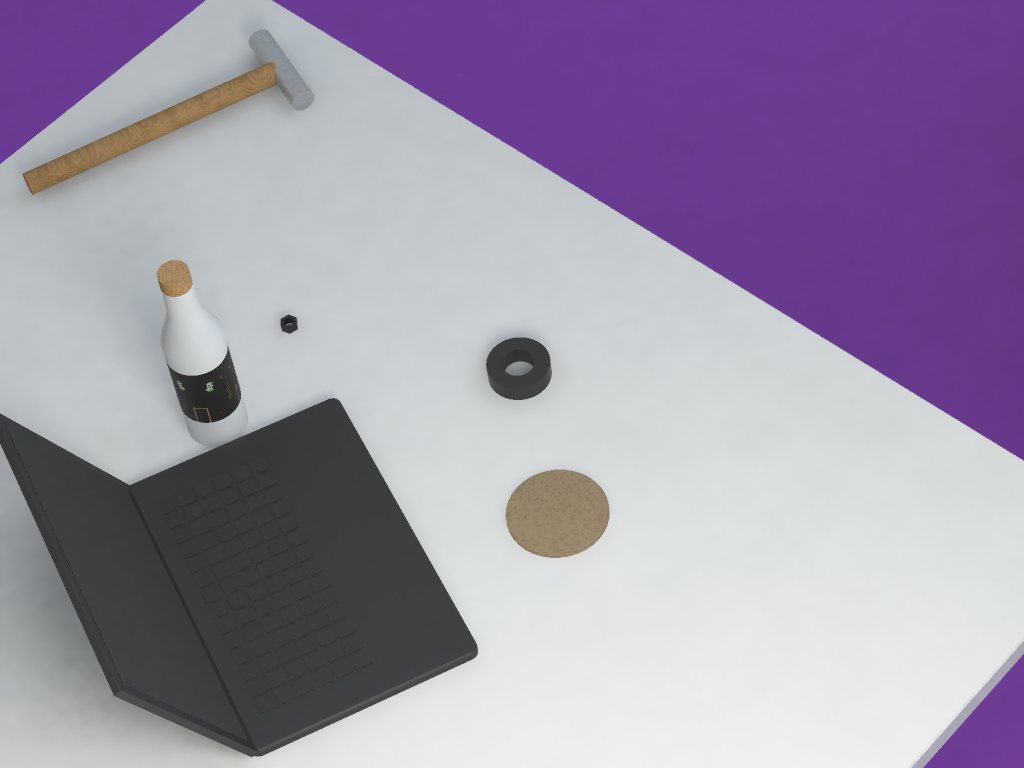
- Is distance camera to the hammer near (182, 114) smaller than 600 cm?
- Yep
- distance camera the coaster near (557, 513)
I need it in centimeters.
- It's roughly 249 cm from the lens.
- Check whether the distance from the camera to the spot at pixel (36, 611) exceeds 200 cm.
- Yep
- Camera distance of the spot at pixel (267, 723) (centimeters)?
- About 237 cm from the camera.
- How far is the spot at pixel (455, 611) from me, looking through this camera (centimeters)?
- The camera is 242 cm from the spot at pixel (455, 611).
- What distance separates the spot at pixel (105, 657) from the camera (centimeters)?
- Looks like 221 cm.
